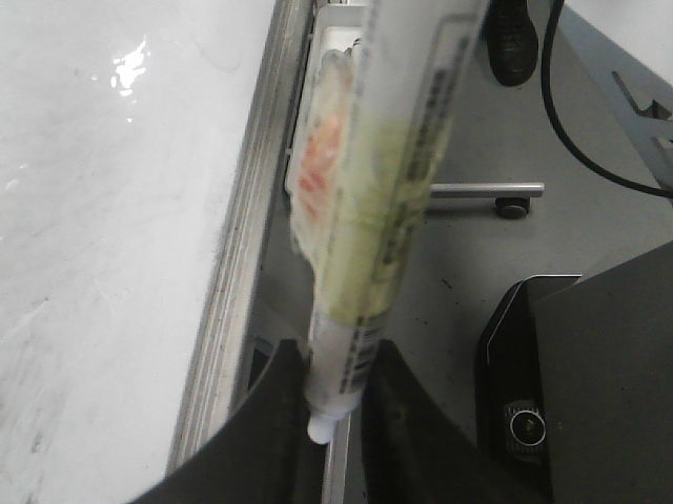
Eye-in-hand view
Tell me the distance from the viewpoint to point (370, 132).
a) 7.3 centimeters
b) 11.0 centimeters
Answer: a
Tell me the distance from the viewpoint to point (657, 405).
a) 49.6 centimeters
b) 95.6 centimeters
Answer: a
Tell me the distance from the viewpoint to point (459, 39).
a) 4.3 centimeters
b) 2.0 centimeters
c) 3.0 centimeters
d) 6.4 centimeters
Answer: d
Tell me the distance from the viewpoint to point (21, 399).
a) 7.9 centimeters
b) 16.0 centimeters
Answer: b
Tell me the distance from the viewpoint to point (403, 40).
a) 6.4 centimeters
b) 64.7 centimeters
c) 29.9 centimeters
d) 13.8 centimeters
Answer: a
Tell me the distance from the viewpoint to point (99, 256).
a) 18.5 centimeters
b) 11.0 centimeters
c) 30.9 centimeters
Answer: a
